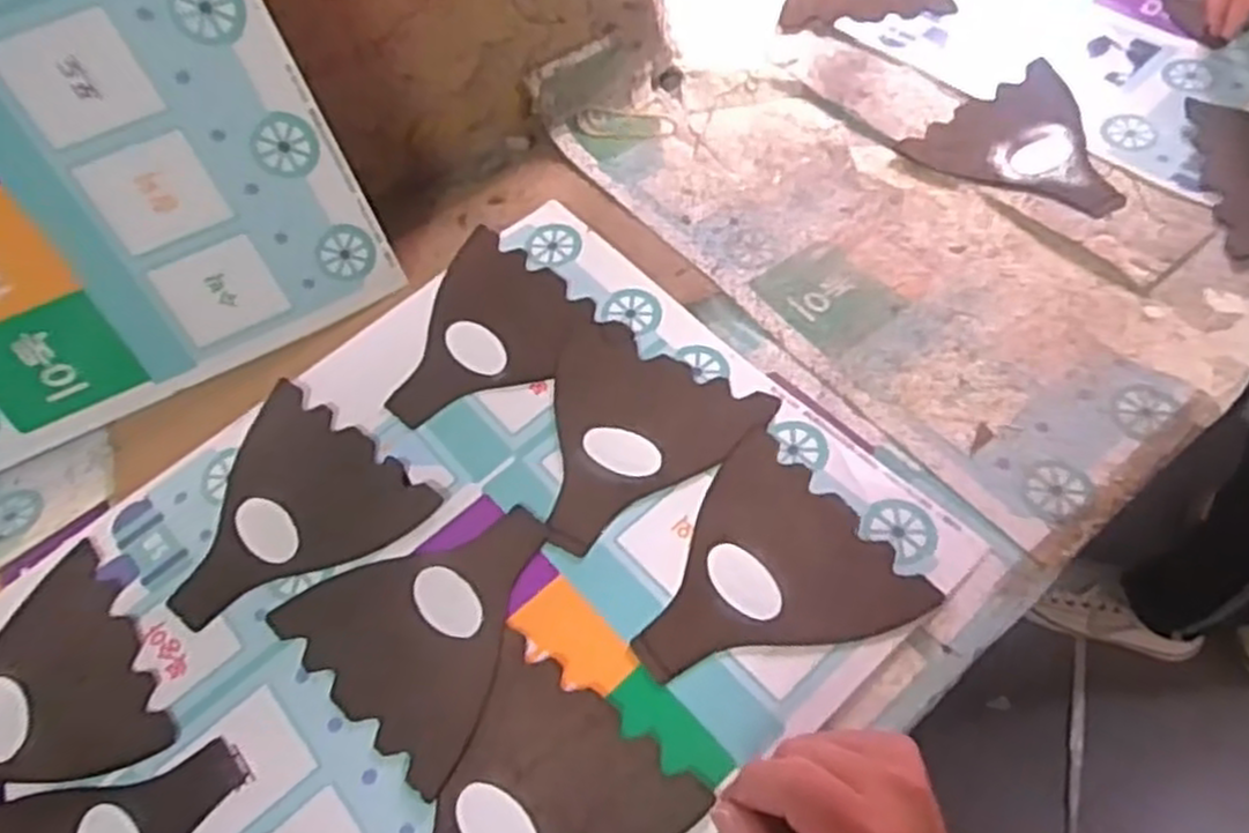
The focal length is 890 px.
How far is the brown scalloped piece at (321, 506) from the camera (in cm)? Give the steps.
Endpoints: (331, 408), (181, 622)
Physical size ~ 15.5 cm
Apparent size = sqrt((331 - 181)**2 + (622 - 408)**2) = 261 px
Distance = focal length * physical size / apparent size = 890 * 15.5 / 261 = 52.9 cm
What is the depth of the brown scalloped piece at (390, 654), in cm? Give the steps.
Endpoints: (339, 708), (543, 529)
Physical size ~ 15.4 cm
Apparent size = sqrt((543 - 339)**2 + (708 - 529)**2) = 271 px
Distance = focal length * physical size / apparent size = 890 * 15.4 / 271 = 50.6 cm
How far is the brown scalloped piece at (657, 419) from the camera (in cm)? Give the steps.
Endpoints: (581, 328), (581, 556)
Physical size ~ 14.1 cm
Apparent size = 556 - 328 = 228 px
Distance = focal length * physical size / apparent size = 890 * 14.1 / 228 = 55.0 cm
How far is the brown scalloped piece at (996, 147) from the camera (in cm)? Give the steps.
Endpoints: (902, 156), (1053, 67)
Physical size ~ 12.8 cm
Apparent size = sqrt((1053 - 902)**2 + (156 - 67)**2) = 175 px
Distance = focal length * physical size / apparent size = 890 * 12.8 / 175 = 65.1 cm
